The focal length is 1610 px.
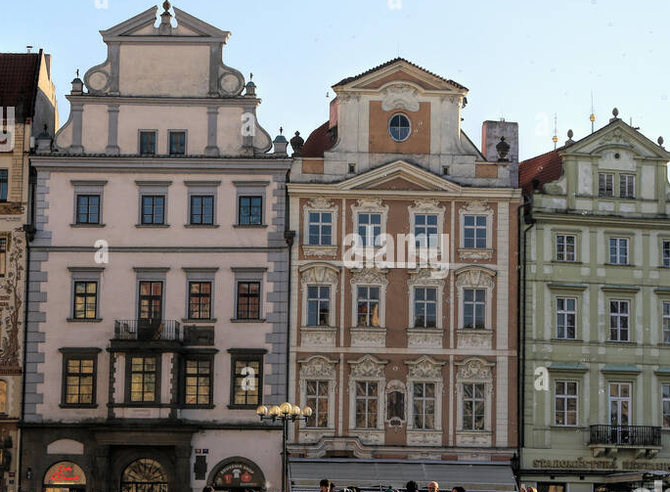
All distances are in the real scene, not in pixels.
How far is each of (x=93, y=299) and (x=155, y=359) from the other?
316 cm

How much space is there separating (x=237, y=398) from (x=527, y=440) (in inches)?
407

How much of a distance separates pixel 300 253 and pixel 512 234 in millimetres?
7612

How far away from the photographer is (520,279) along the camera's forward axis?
57.6 meters

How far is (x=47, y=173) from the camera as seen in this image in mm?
57005

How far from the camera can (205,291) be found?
56.6 m

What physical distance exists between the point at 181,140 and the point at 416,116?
8.38m

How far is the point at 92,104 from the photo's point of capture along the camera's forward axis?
57.1m

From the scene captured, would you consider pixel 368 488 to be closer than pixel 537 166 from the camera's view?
Yes

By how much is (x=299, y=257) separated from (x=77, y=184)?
8.20m

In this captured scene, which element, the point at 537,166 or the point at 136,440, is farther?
the point at 537,166

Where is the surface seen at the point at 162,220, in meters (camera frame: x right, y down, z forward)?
(-6.04, -0.89, 56.86)

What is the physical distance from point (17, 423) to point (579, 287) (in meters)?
20.4

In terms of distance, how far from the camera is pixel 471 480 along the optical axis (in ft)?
180

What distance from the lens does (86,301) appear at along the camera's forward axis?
5646 cm

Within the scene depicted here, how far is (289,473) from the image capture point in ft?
180

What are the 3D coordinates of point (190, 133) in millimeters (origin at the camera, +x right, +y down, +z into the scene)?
(-5106, -3967, 57238)

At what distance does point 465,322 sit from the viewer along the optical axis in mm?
56933

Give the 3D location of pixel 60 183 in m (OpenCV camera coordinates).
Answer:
(-9.64, -2.19, 56.98)

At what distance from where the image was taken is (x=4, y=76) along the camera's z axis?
60.5 meters
